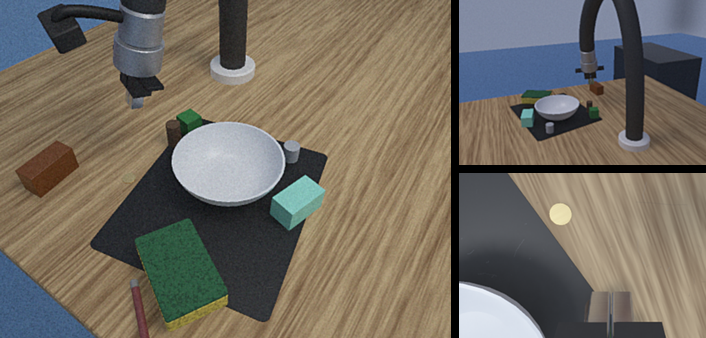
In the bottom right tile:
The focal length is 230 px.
the coin distance (gripper tips):
110 millimeters
